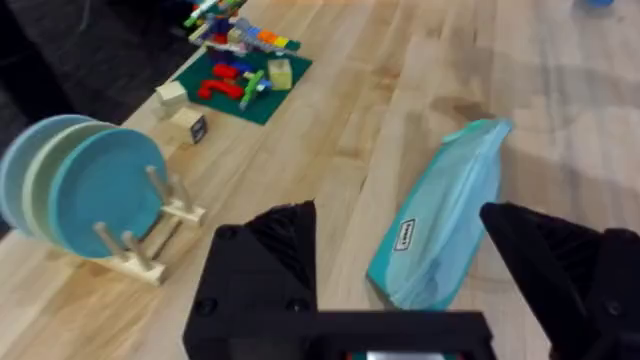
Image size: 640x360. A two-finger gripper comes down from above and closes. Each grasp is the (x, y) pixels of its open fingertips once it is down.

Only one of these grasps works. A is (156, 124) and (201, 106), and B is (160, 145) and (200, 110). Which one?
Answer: B

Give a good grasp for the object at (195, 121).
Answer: [[156, 139], [221, 121]]

